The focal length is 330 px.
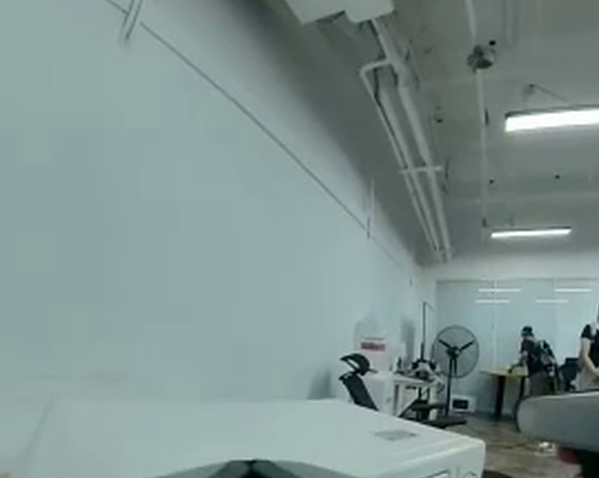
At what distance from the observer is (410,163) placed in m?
3.07

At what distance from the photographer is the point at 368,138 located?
3.50 m

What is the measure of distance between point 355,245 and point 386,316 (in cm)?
122.9

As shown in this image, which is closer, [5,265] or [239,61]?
[5,265]

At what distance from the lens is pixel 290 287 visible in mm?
1772

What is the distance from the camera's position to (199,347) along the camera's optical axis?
1.12m

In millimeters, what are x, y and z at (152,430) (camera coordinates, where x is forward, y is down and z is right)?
(249, 169, -128)

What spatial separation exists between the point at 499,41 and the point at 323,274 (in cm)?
253.9

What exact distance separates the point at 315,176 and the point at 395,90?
2.867ft

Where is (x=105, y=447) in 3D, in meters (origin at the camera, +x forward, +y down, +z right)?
(0.188, 0.151, -0.139)

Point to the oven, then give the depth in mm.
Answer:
[252, 427], 295 mm

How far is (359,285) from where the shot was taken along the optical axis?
9.327 ft

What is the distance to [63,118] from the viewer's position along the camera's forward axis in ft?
2.49

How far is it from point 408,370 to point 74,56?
13.102ft

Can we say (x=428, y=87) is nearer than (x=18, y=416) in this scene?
No

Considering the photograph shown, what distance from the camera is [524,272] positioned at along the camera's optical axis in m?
5.38

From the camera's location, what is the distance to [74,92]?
0.79m

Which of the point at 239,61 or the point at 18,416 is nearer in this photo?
the point at 18,416
